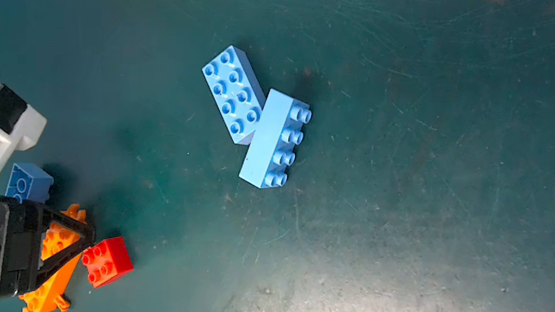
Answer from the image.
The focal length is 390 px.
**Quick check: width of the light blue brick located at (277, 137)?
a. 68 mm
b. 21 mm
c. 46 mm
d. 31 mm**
d

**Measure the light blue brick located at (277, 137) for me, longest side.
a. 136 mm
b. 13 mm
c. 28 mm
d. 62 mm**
d

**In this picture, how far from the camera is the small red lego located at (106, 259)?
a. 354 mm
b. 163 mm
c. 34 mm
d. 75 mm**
a

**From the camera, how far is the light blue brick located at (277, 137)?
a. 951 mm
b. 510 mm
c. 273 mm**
c

